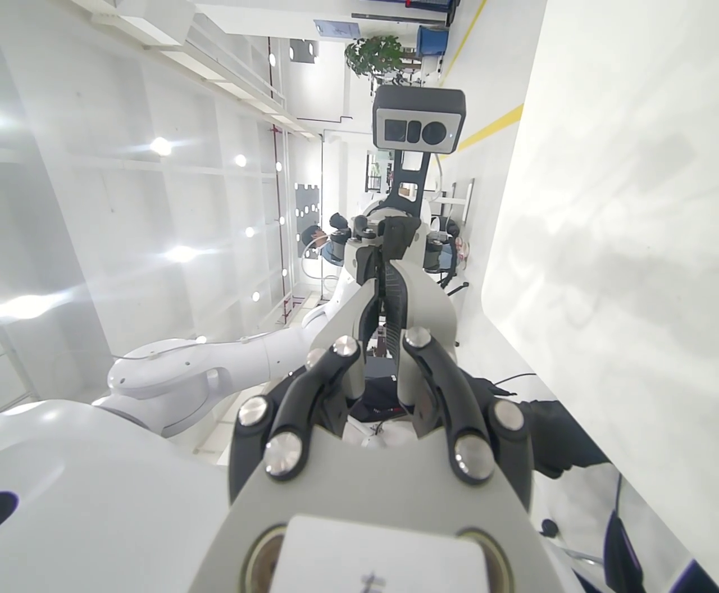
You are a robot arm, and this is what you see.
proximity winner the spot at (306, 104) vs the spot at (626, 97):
the spot at (626, 97)
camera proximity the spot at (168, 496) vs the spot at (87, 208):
the spot at (168, 496)
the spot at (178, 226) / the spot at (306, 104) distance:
4.43 m
